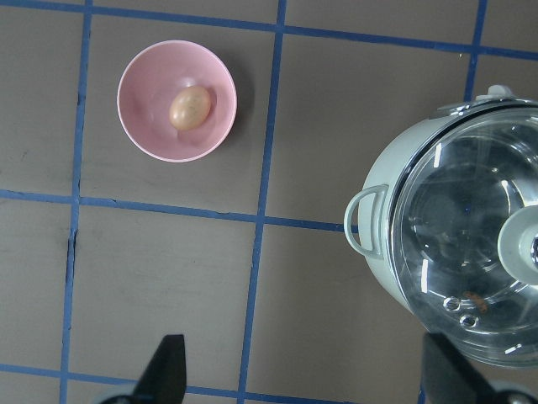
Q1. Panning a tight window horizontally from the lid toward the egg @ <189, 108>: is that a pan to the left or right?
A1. left

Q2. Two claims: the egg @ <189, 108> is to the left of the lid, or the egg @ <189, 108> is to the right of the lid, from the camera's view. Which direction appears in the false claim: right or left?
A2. right

